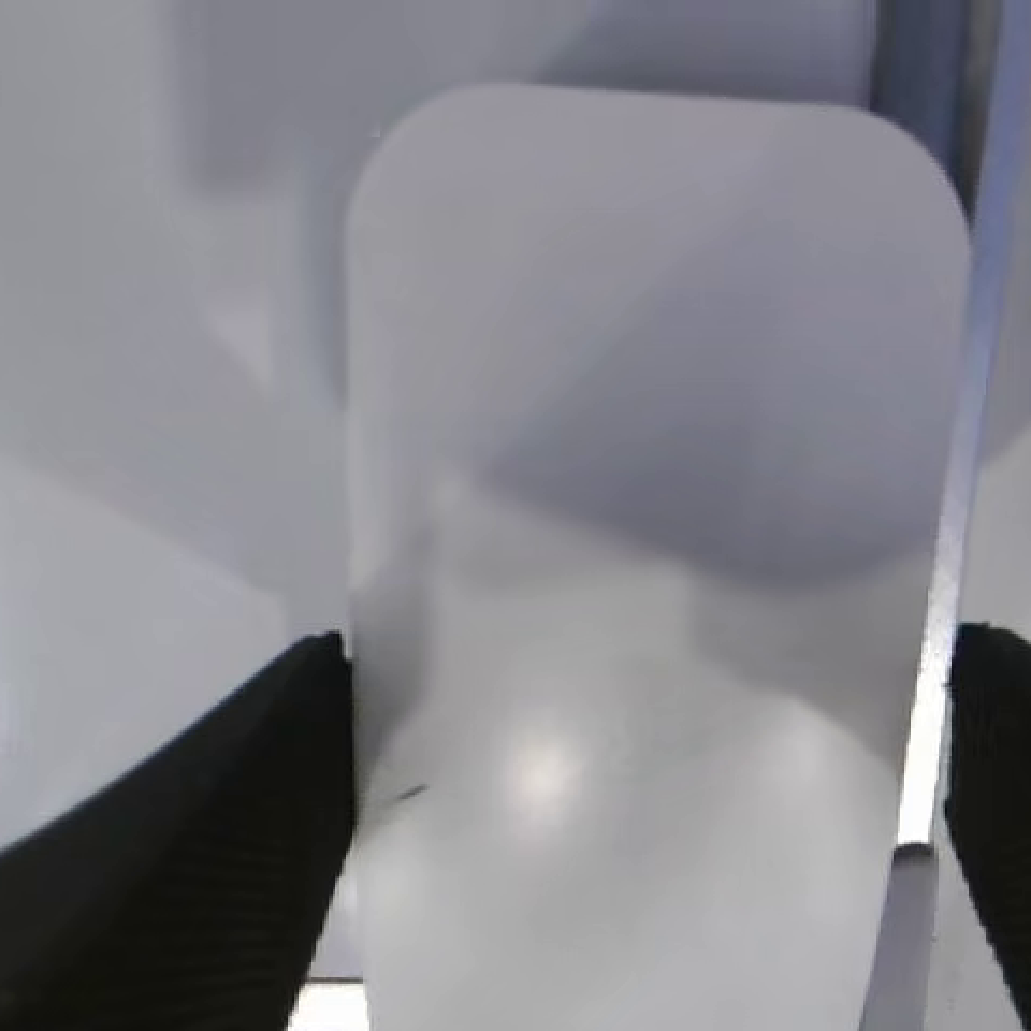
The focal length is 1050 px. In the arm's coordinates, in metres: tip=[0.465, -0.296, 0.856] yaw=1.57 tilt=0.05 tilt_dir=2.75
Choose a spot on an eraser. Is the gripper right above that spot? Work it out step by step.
Eraser: at (656, 430)
Going straight down, the gripper lands at: (650, 697)
Error right in the picture ≈ 0.001 m
Error up in the picture ≈ 0.033 m
Picture right, in the arm's axes = (cos(yaw), sin(yaw)) = (cos(1.57), sin(1.57)) = (0.001, 1.000)
Picture up, in the arm's axes = (-sin(yaw), cos(yaw)) = (-1.000, 0.001)
Move = error right * picture right + error up * picture up = 0.001 * (0.001, 1.000) + 0.033 * (-1.000, 0.001) = (-0.033, 0.001) m
New position = tip + move = (0.465, -0.296) + (-0.033, 0.001) = (0.432, -0.295) m
Length of the move = sqrt((-0.033)^2 + 0.001^2) = 0.033 m
Lined up (within 0.02 m)? 0.033 >= 0.02, so no
